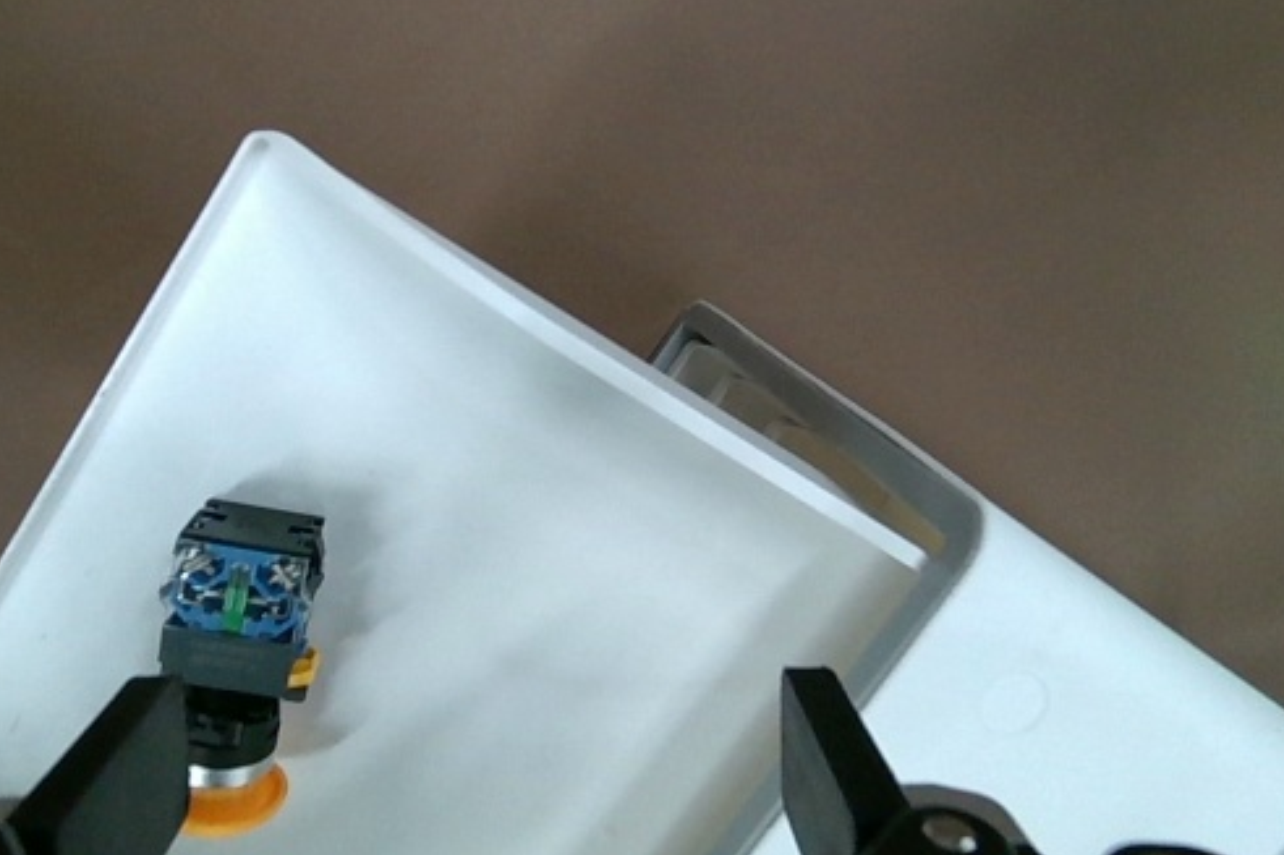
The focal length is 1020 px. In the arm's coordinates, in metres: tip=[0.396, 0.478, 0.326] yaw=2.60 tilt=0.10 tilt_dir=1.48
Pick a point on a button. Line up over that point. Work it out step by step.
Button: pixel (244, 631)
Spot straight below the gripper: (486, 449)
Error right in the picture ≈ -0.061 m
Error up in the picture ≈ -0.034 m
Picture right, in the arm's axes = (cos(yaw), sin(yaw)) = (cos(2.60), sin(2.60)) = (-0.857, 0.516)
Picture up, in the arm's axes = (-sin(yaw), cos(yaw)) = (-0.516, -0.857)
Move = error right × picture right + error up × picture up = -0.061 × (-0.857, 0.516) + (-0.034) × (-0.516, -0.857) = (0.070, -0.002) m
Goal = tip + move = (0.396, 0.478) + (0.070, -0.002) = (0.466, 0.476) m
Length of the move = √(0.070² + (-0.002)²) = 0.070 m
Already lined up (within 0.02 m)? 0.070 ≥ 0.02, so no
